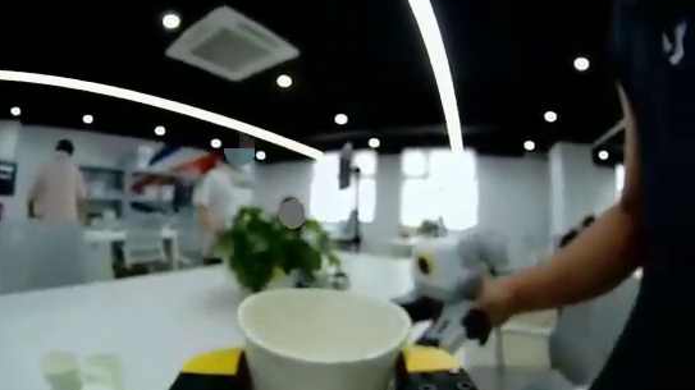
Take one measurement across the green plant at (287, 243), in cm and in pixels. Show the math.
True size: about 33.5 cm
Edge pixels: (220, 254), (327, 237)
Size in pixels = sqrt((327 - 220)^2 + (254 - 237)^2) = 108 px
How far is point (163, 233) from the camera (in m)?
2.707
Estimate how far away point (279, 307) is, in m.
0.114
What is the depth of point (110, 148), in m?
3.900
